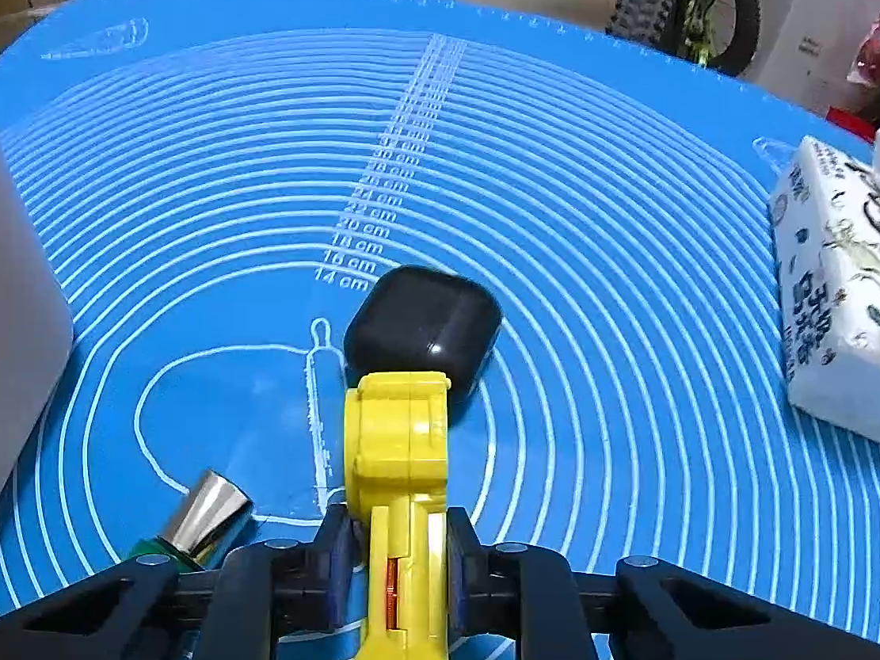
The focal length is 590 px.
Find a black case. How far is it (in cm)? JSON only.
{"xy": [422, 330], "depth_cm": 17.4}
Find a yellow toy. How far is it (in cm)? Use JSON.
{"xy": [402, 465], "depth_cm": 12.4}
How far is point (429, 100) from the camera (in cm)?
28.1
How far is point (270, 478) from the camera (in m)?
0.178
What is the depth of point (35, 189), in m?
0.246
